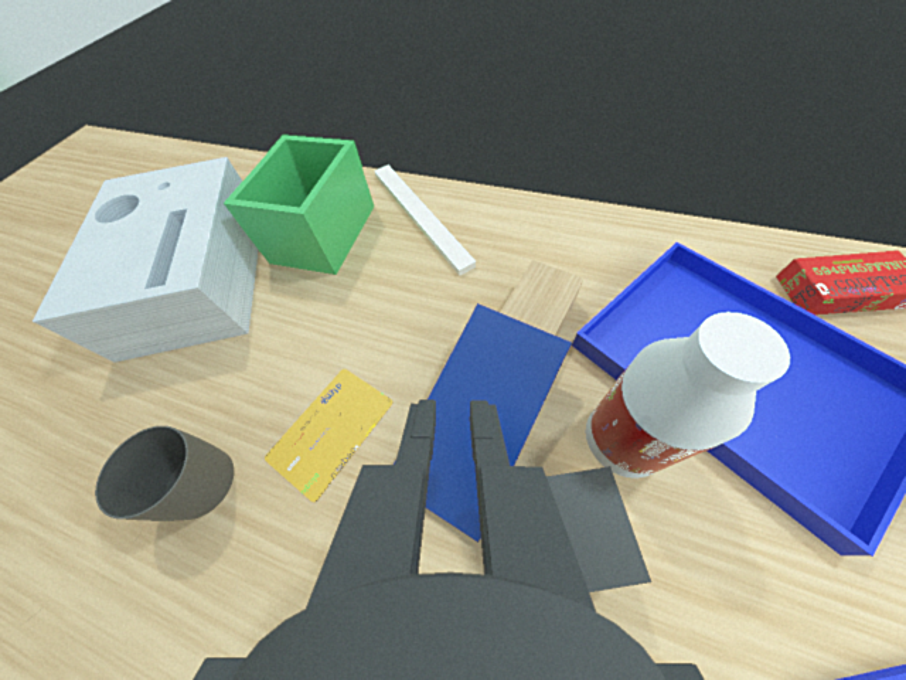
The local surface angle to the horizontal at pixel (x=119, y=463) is 90°.
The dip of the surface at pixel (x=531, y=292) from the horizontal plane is 0°.
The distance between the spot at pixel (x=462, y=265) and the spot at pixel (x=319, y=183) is 14.0 centimetres.
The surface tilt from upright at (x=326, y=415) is 90°.
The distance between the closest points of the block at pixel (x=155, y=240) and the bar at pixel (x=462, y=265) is 13.5 centimetres.
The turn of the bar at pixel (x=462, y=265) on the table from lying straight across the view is 58°.
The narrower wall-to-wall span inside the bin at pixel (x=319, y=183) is 6.3 centimetres.
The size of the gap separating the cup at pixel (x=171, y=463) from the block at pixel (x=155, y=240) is 9.6 centimetres.
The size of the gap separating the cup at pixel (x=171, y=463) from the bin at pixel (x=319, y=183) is 17.2 centimetres.
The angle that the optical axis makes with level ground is 59°.
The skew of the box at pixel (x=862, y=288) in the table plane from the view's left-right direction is 2°.
